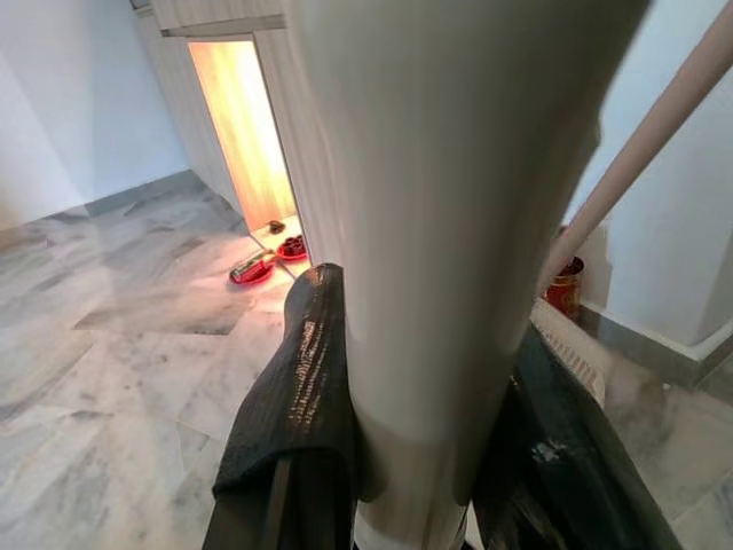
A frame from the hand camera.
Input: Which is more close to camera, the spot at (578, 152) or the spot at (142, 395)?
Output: spot at (578, 152)
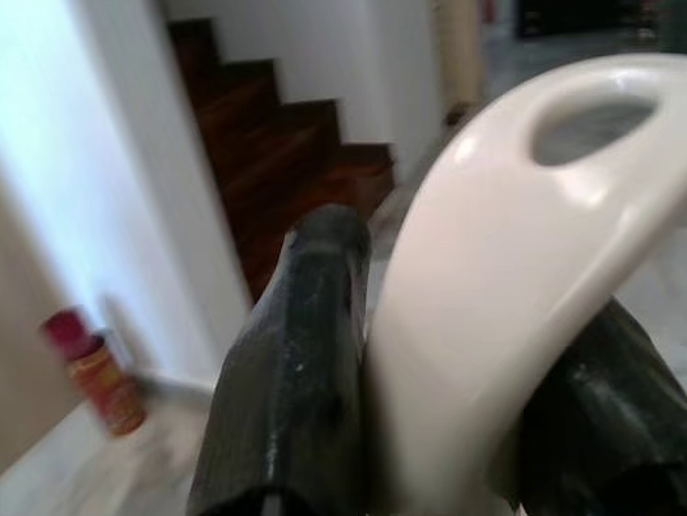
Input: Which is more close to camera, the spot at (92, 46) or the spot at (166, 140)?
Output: spot at (92, 46)
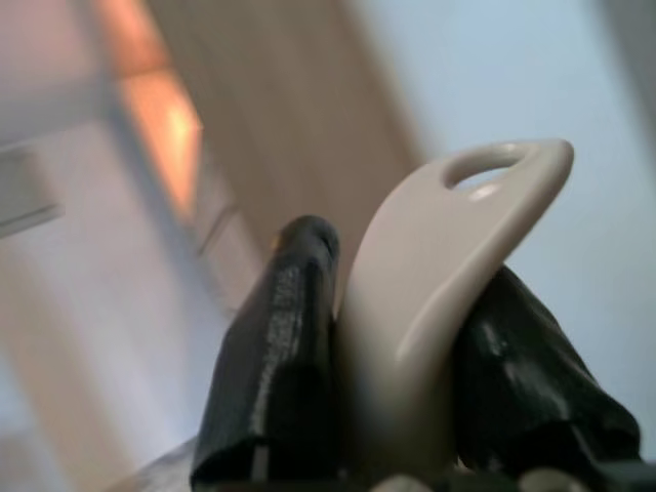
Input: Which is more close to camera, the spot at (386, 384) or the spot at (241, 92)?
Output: spot at (386, 384)
